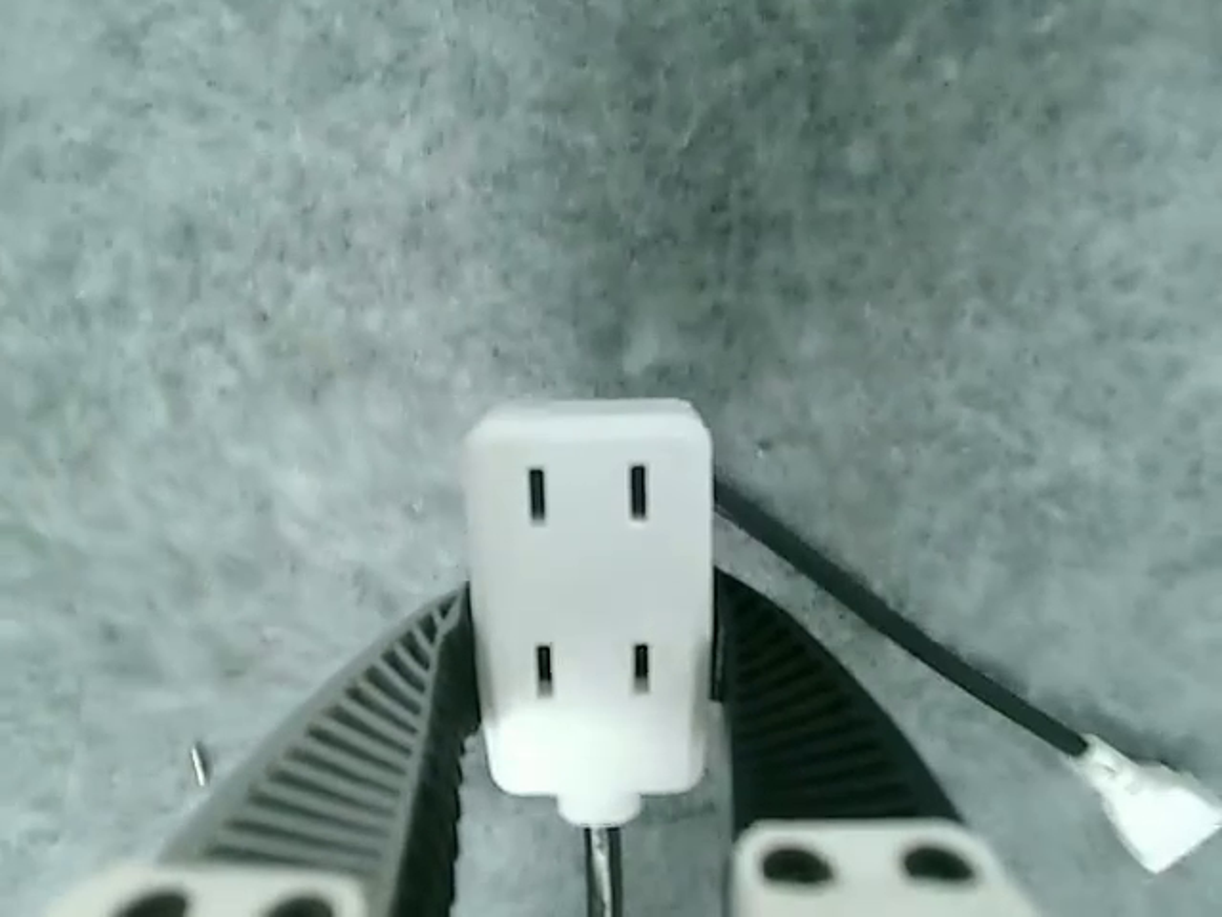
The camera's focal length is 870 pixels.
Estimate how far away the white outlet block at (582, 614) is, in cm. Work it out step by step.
True size ~ 3.2 cm
Endpoints: (473, 617), (714, 611)
Apparent size = sqrt((714 - 473)**2 + (617 - 611)**2) = 241 px
Depth = focal length * true size / apparent size = 870 * 3.2 / 241 = 11.6 cm
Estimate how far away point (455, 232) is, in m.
0.14
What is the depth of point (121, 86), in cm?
13.4
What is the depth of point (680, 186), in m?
0.14
